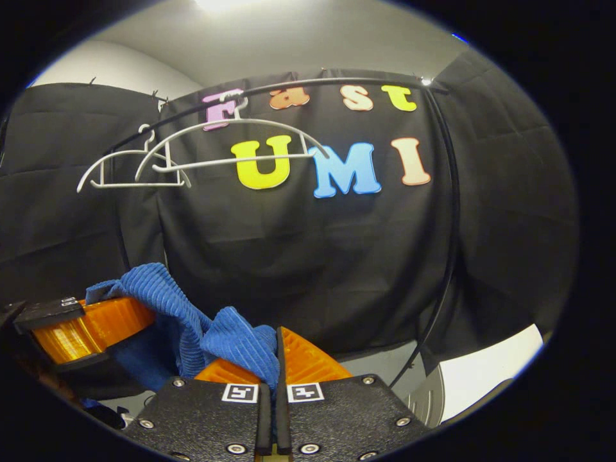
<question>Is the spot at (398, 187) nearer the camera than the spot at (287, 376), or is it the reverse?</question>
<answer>The spot at (287, 376).</answer>
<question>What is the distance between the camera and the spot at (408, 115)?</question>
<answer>88.9 cm.</answer>
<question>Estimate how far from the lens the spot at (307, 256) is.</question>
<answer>96.0 cm.</answer>
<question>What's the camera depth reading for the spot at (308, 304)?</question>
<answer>96.5 cm.</answer>
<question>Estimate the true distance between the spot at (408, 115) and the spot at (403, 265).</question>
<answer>93.1 cm.</answer>
